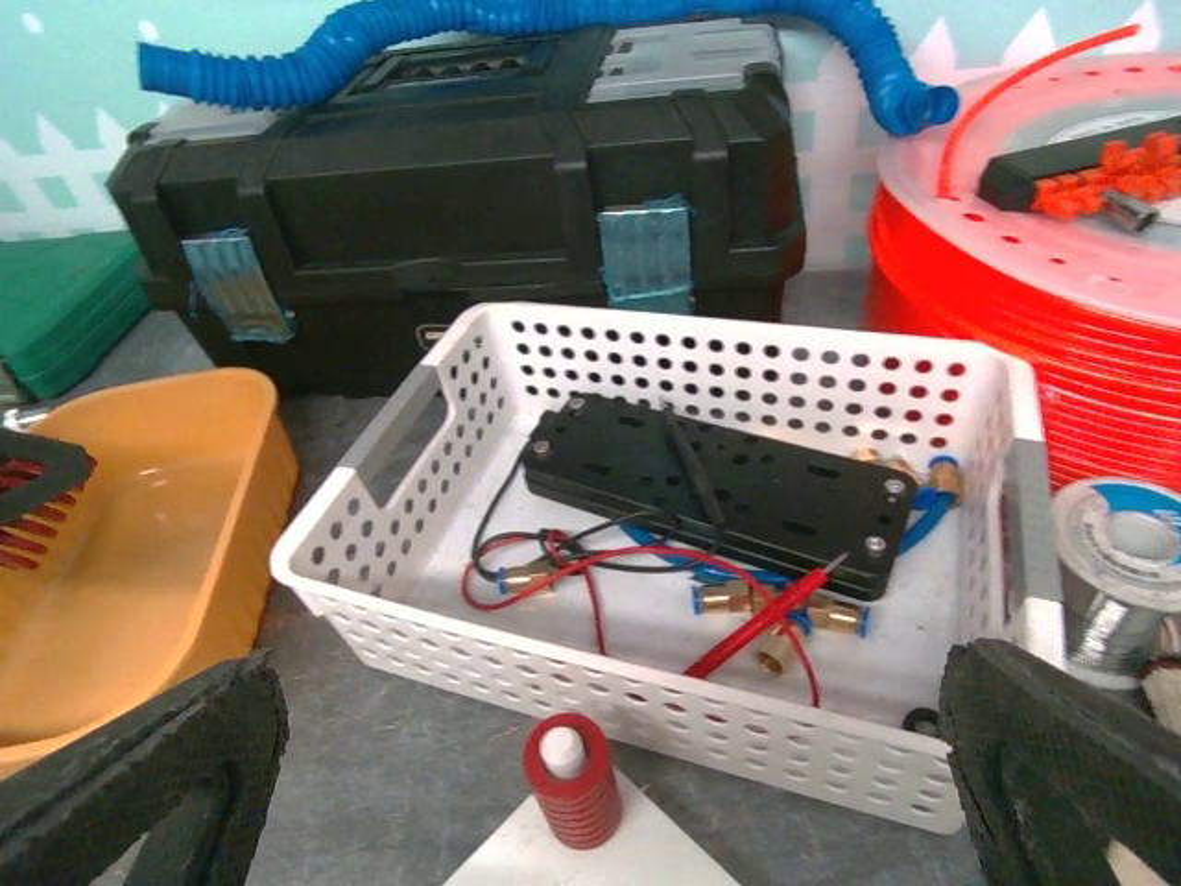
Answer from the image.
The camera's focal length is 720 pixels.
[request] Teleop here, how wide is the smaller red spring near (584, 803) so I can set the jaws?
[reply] 2.6 cm wide.
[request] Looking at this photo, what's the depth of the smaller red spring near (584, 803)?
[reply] Estimated at 23.6 cm.
